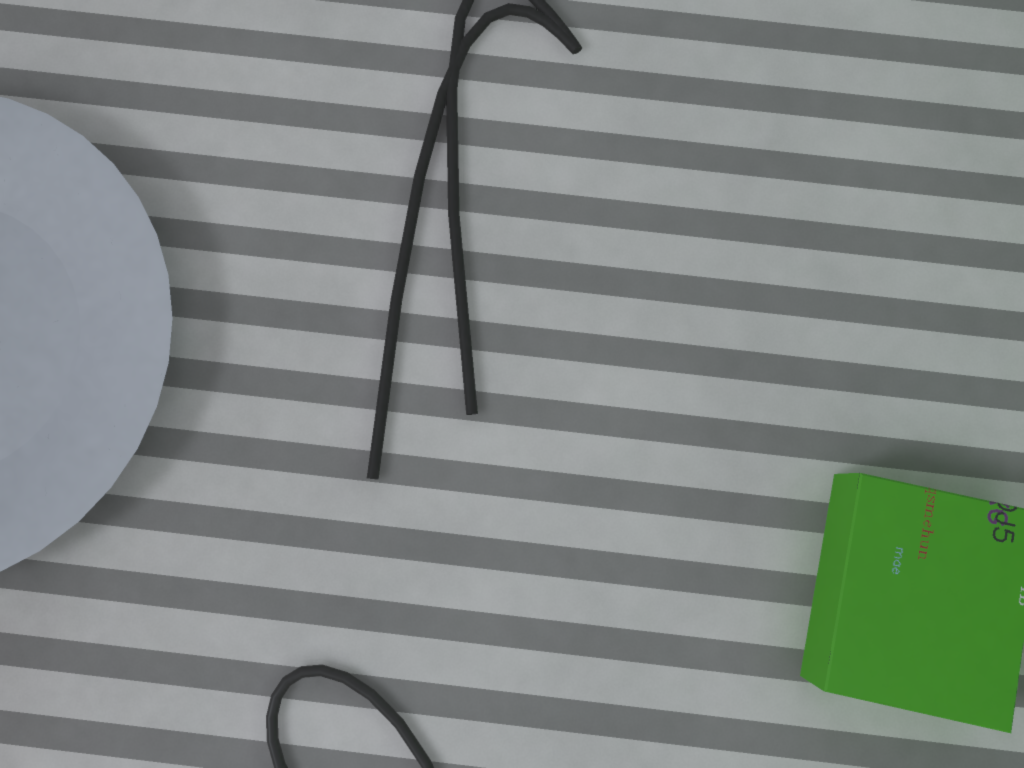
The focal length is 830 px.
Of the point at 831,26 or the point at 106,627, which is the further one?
the point at 831,26

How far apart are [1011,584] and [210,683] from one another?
1.054 ft

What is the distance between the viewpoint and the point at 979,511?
0.323 m

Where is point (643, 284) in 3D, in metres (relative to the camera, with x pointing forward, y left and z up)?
(0.364, -0.058, 0.044)

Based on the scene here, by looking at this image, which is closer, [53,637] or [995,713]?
[995,713]

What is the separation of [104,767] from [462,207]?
0.909 ft

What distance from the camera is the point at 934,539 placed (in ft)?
1.057

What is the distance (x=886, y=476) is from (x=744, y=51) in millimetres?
199

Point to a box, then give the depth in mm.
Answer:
[919,601], 319 mm

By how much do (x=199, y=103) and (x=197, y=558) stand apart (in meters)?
0.202

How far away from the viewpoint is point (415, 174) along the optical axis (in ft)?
1.199

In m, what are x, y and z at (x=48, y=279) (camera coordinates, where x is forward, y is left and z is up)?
(0.360, 0.201, 0.045)

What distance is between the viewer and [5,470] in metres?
0.348

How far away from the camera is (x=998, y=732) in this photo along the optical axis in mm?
340

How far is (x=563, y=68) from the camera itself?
37.6 centimetres

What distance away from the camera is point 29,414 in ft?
1.157

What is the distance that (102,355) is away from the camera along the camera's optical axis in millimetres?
351

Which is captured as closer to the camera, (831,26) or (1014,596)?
(1014,596)
